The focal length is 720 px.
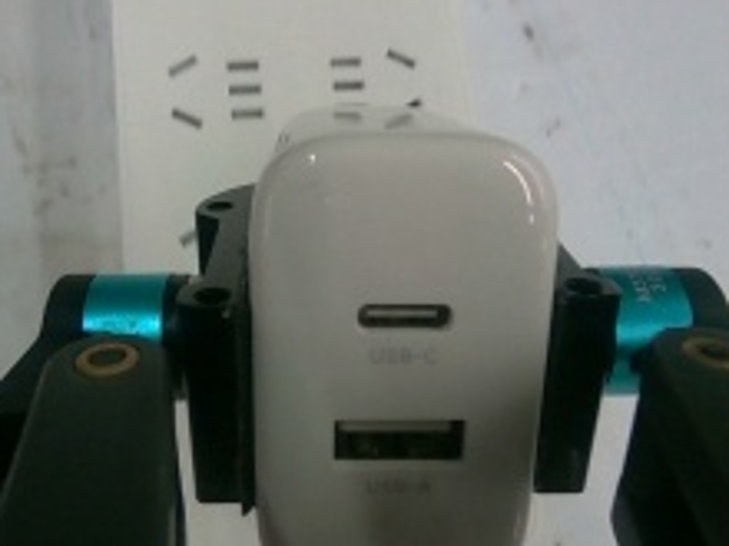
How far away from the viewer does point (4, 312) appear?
175mm

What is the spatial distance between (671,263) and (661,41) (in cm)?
7.4

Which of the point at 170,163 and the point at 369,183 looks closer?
the point at 369,183

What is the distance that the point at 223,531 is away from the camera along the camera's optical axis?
0.473ft

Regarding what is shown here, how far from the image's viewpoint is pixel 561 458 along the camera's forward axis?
0.314 ft

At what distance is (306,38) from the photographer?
0.18m

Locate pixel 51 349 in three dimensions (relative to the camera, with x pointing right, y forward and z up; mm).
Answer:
(-38, 85, -9)

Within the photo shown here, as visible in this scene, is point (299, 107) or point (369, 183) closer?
point (369, 183)

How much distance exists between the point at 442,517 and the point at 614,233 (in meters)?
0.14

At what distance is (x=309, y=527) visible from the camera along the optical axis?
91 mm

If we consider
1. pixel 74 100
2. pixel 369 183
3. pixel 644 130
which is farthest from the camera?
pixel 644 130

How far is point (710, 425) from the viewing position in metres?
0.07

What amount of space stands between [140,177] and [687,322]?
0.12m

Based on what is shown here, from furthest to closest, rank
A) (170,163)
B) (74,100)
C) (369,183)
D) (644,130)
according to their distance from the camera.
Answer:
(644,130)
(74,100)
(170,163)
(369,183)

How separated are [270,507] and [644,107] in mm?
187

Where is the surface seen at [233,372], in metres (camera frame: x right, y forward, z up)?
(-0.016, 0.087, -0.012)

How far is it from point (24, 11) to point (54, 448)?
17.5 cm

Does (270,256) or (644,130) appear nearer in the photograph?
(270,256)

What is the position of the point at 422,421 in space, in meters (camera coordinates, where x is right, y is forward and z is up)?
(0.007, 0.088, -0.018)

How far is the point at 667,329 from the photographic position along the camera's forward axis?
0.272 feet

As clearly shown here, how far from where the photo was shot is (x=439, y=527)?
0.09m

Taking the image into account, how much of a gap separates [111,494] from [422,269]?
0.04 meters

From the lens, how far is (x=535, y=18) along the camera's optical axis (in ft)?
0.75
